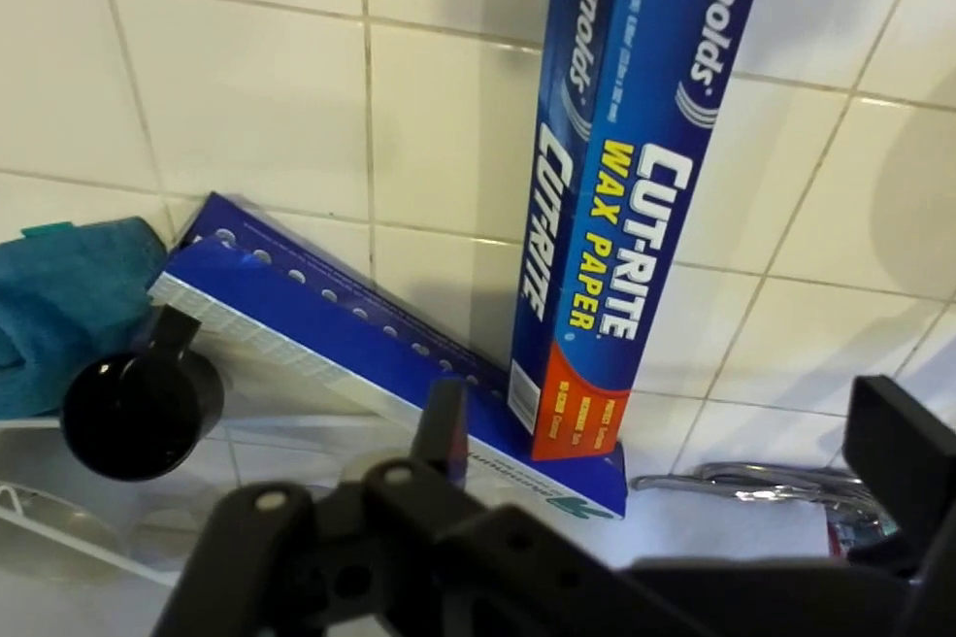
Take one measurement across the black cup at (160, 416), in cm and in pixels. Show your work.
Actual span ≈ 7.6 cm
Edge pixels: (109, 357), (191, 452)
Span in the image = √((191 - 109)² + (452 - 357)²) = 125 px
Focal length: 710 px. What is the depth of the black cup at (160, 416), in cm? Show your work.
Distance = focal length × actual span / span in the image = 710 × 7.6 / 125 = 43.2 cm
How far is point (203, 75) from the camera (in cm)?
33.6
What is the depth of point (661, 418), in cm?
49.5
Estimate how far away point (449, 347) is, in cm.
44.1
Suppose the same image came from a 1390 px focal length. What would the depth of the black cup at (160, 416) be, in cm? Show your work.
Distance = focal length × actual span / span in the image = 1390 × 7.6 / 125 = 84.5 cm
